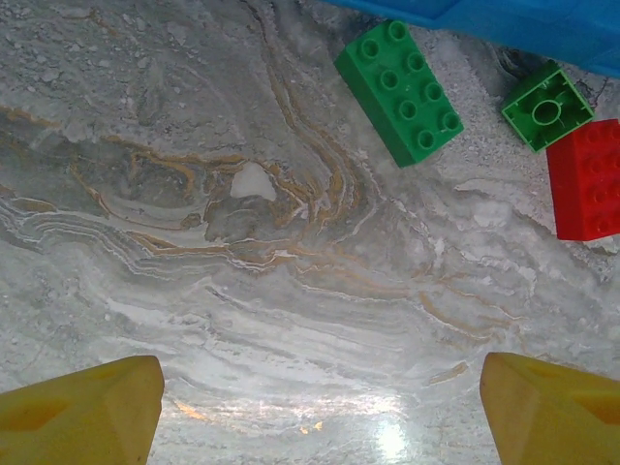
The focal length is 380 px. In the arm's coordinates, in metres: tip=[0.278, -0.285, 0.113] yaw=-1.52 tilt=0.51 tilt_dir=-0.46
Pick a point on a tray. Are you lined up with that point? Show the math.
Tray: at (504, 23)
Where the gripper would land: (267, 304)
Offset right in the picture ≈ 0.095 m
Offset up in the picture ≈ 0.125 m
Picture right, in the arm's axes = (cos(yaw), sin(yaw)) = (cos(-1.52), sin(-1.52)) = (0.051, -0.999)
Picture up, in the arm's axes = (-sin(yaw), cos(yaw)) = (0.999, 0.051)
Move = offset right × picture right + offset up × picture up = 0.095 × (0.051, -0.999) + 0.125 × (0.999, 0.051) = (0.130, -0.089) m
New position = tip + move = (0.278, -0.285) + (0.130, -0.089) = (0.408, -0.374) m
Length of the move = √(0.130² + (-0.089)²) = 0.158 m
Lined up (within 0.02 m)? 0.158 ≥ 0.02, so no
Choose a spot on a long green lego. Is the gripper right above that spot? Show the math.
Long green lego: at (399, 92)
Where the gripper would land: (267, 304)
Offset right in the picture ≈ 0.059 m
Offset up in the picture ≈ 0.100 m
Picture right, in the arm's axes = (cos(yaw), sin(yaw)) = (cos(-1.52), sin(-1.52)) = (0.051, -0.999)
Picture up, in the arm's axes = (-sin(yaw), cos(yaw)) = (0.999, 0.051)
Move = offset right × picture right + offset up × picture up = 0.059 × (0.051, -0.999) + 0.100 × (0.999, 0.051) = (0.103, -0.054) m
New position = tip + move = (0.278, -0.285) + (0.103, -0.054) = (0.381, -0.339) m
Length of the move = √(0.103² + (-0.054)²) = 0.116 m
Lined up (within 0.02 m)? 0.116 ≥ 0.02, so no
